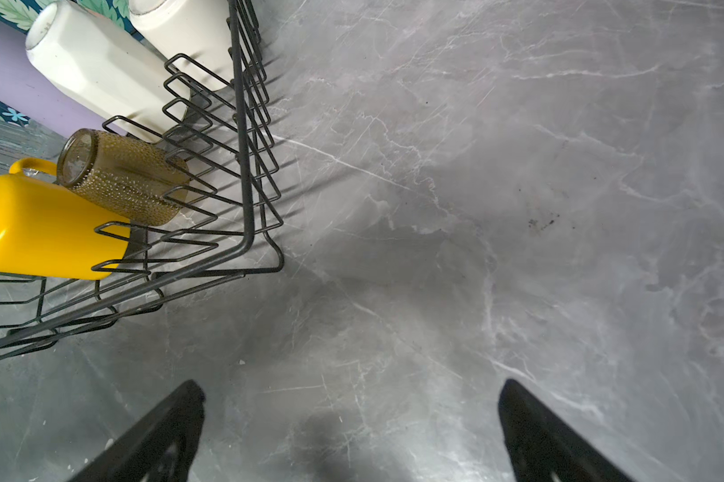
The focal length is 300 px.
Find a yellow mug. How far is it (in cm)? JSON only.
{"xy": [27, 225], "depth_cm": 24.6}
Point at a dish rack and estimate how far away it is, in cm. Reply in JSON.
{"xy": [210, 230], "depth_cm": 30.7}
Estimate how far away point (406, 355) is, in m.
0.212
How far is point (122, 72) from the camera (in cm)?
27.2
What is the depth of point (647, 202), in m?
0.179
